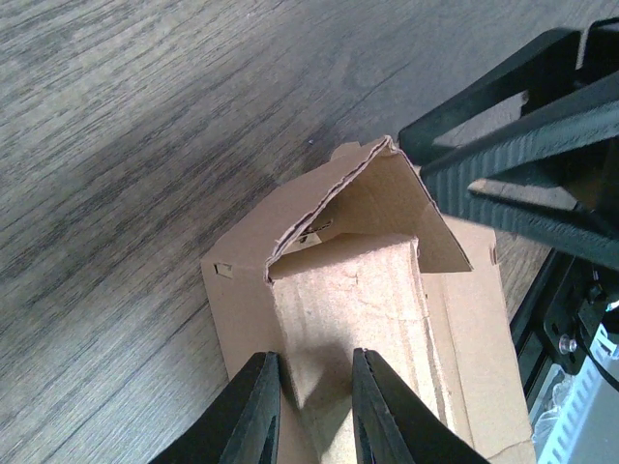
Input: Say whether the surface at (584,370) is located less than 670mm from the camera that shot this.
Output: Yes
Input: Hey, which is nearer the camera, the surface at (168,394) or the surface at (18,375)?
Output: The surface at (18,375)
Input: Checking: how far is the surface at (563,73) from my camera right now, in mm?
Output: 151mm
